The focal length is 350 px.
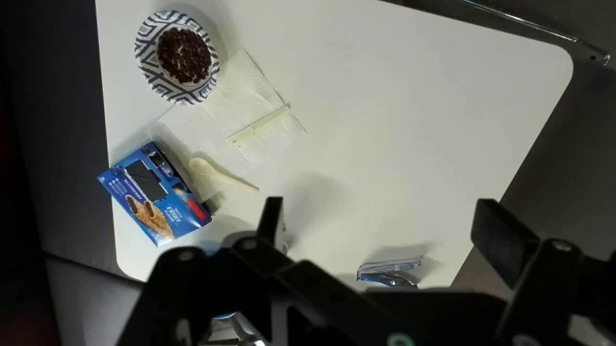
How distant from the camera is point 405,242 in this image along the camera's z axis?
2.267 ft

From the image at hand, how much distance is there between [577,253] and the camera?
11.1 cm

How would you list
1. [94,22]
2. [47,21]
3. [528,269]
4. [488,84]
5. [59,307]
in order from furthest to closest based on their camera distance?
[59,307], [47,21], [94,22], [488,84], [528,269]

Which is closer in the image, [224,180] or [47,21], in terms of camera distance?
[224,180]

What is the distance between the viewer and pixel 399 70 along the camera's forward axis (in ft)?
1.788

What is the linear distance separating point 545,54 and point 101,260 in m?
1.431

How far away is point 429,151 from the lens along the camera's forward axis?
0.596 m

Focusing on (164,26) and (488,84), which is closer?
(488,84)

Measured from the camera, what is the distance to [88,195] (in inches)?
44.14

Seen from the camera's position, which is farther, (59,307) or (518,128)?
(59,307)

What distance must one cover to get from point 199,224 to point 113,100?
29.4cm

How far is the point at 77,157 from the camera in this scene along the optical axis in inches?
41.09

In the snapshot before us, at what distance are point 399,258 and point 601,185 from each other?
360 mm

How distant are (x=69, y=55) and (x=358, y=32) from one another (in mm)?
746

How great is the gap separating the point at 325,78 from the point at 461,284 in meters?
0.509

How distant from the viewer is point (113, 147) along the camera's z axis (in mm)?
738

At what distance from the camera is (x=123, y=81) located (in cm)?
65.9

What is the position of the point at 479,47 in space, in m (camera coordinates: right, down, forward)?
(0.242, -0.183, 0.506)

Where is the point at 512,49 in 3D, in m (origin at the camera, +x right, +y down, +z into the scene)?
(0.285, -0.177, 0.499)

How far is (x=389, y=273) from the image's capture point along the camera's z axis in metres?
0.713

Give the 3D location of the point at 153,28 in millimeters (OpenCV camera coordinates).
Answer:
(-252, -235, 568)

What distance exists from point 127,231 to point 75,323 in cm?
104.5

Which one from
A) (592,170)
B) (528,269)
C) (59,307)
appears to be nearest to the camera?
(528,269)
